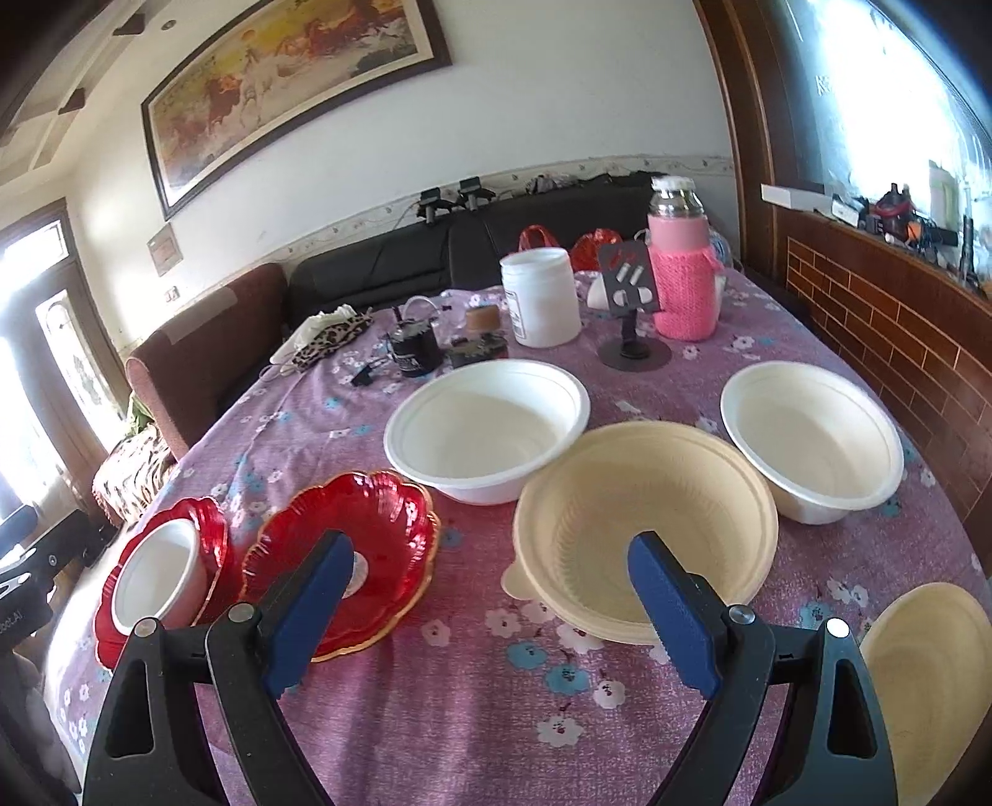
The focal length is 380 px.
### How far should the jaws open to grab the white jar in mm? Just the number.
82

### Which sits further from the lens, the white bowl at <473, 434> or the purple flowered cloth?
white bowl

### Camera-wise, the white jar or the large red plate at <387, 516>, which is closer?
large red plate

